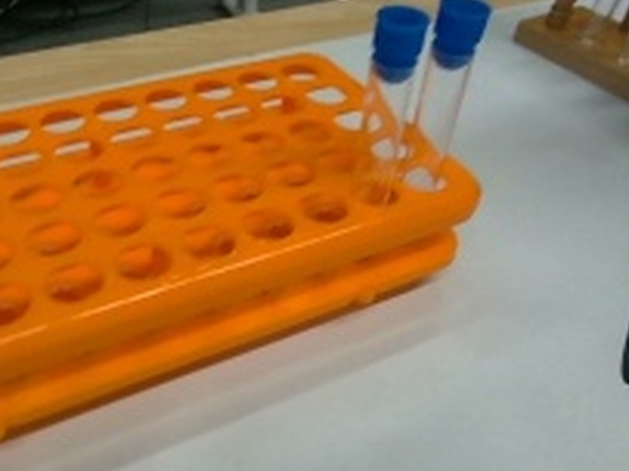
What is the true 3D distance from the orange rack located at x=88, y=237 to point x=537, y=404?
about 16.7 centimetres
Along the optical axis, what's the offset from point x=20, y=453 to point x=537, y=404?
about 4.5 centimetres
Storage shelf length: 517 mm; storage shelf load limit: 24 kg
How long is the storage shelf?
517 mm
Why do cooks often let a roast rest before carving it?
Resting helps the meat hold on to its juices when it is cut.
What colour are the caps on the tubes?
The caps are blue.
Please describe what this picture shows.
An orange plastic rack with rows of round holes sits on a white surface, with two clear, blue-capped test tubes standing at its right end and part of a wooden rack in the background.
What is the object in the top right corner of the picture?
A wooden rack, partly in view
